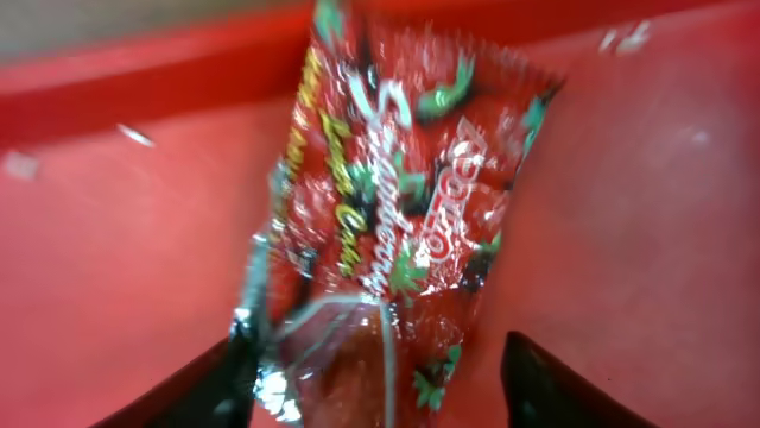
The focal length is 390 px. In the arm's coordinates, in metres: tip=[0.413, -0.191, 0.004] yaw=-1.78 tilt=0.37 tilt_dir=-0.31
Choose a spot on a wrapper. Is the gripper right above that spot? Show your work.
Wrapper: pixel (392, 203)
Spot straight below the gripper: (377, 345)
Gap right in the picture ≈ 0.004 m
Gap up in the picture ≈ 0.036 m
Picture right, in the arm's axes = (cos(yaw), sin(yaw)) = (cos(-1.78), sin(-1.78)) = (-0.208, -0.978)
Picture up, in the arm's axes = (-sin(yaw), cos(yaw)) = (0.978, -0.208)
Move = gap right × picture right + gap up × picture up = 0.004 × (-0.208, -0.978) + 0.036 × (0.978, -0.208) = (0.034, -0.011) m
Target = tip + move = (0.413, -0.191) + (0.034, -0.011) = (0.447, -0.202) m
Length of the move = √(0.034² + (-0.011)²) = 0.036 m
Lined up (within 0.02 m)? 0.036 ≥ 0.02, so no
